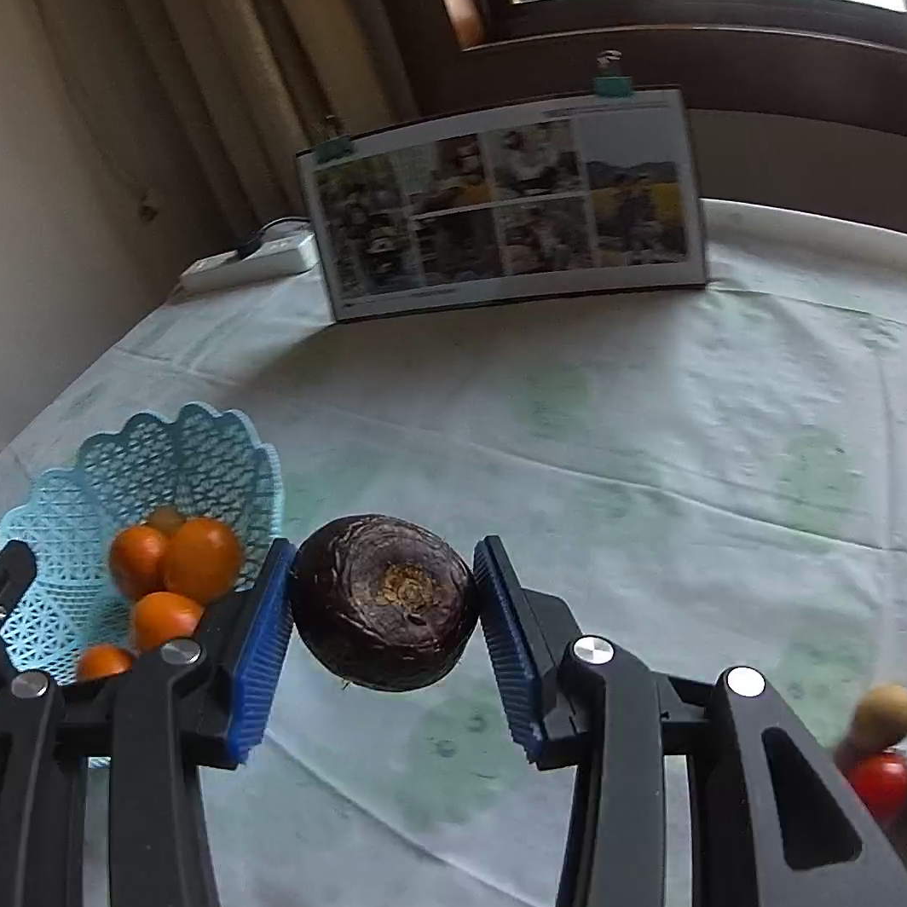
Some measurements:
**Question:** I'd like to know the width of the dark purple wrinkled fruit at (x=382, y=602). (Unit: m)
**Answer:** 0.039 m

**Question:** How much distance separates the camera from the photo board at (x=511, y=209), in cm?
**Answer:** 34.4 cm

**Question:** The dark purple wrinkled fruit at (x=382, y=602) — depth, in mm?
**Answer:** 98 mm

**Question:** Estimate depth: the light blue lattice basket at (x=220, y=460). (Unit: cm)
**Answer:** 27.9 cm

